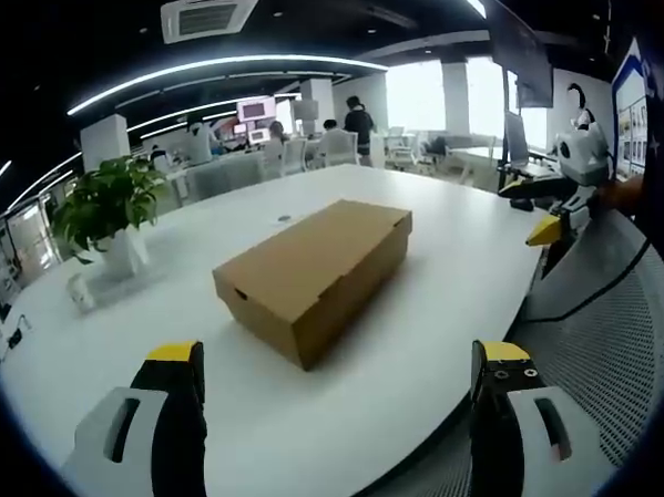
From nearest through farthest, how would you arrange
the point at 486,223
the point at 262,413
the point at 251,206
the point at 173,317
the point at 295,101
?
the point at 262,413, the point at 173,317, the point at 486,223, the point at 251,206, the point at 295,101

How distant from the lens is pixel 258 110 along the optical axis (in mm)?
3043

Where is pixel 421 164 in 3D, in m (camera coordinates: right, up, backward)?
(1.778, 1.665, -4.223)

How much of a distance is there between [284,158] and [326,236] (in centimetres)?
266.8

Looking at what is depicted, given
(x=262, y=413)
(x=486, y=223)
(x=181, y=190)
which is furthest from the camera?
(x=181, y=190)

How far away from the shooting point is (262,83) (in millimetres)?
5054

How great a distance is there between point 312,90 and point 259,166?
5.806 metres

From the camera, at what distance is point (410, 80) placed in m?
4.340

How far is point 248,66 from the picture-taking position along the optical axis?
3.841 m

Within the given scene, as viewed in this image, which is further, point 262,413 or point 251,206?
point 251,206

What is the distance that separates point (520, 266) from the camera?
35.4cm

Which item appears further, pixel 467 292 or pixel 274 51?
pixel 274 51

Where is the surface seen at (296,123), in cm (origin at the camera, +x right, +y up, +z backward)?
(-64.6, 225.4, -379.5)

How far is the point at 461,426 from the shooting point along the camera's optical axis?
15.5 centimetres

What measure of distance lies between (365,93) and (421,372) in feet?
22.425

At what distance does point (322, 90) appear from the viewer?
5594 millimetres

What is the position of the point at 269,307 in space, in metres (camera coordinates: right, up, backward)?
(-0.060, -0.057, -0.218)

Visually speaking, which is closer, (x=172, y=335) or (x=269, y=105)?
(x=172, y=335)

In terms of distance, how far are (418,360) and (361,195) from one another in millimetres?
633

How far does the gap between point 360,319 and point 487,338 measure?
17.7 cm

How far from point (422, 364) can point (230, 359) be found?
0.779 feet

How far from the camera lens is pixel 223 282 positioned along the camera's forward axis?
267 mm

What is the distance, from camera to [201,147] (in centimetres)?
228.0
